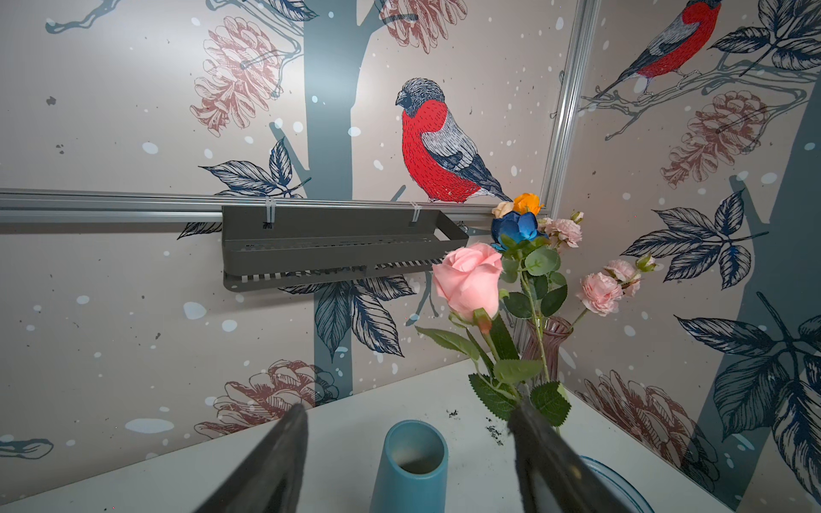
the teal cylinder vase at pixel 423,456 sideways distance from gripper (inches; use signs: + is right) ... +0.8
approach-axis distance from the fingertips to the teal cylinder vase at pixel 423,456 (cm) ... 14.5
